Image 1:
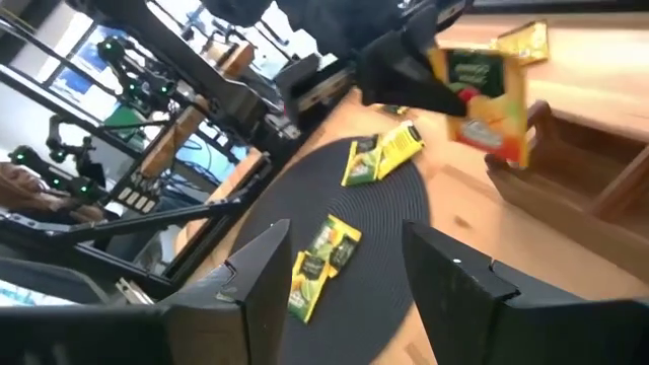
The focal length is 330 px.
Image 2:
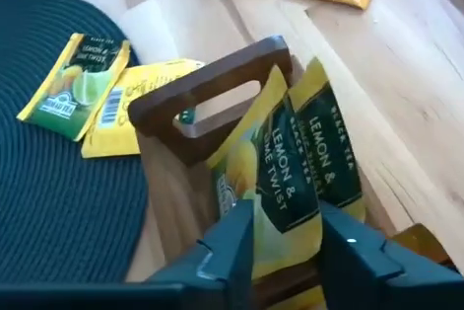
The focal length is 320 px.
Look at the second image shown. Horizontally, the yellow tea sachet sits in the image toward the left.
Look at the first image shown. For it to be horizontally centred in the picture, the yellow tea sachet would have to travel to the left.
